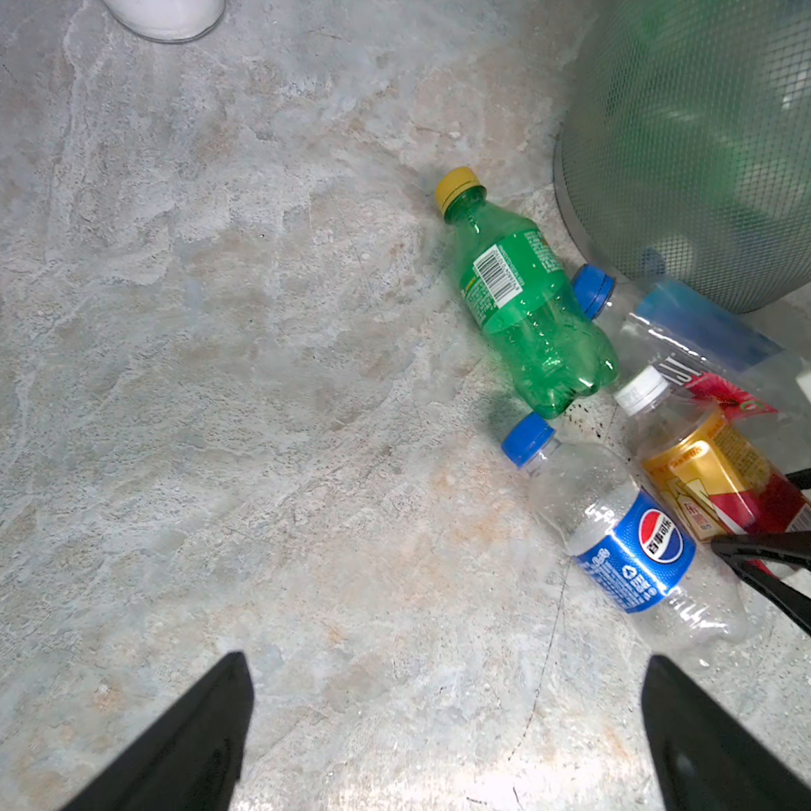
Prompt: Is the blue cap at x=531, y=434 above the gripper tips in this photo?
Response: Yes.

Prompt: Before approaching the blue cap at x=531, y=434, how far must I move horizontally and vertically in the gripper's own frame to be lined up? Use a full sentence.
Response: Move the gripper 5.3 cm to the right and 4.7 cm down.

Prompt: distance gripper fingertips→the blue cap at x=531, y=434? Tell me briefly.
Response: The blue cap at x=531, y=434 is 18.8 cm away.

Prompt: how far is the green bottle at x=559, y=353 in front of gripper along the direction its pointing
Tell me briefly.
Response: 19.4 cm ahead.

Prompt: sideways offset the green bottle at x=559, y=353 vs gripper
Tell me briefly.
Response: It's 7.0 cm to the right.

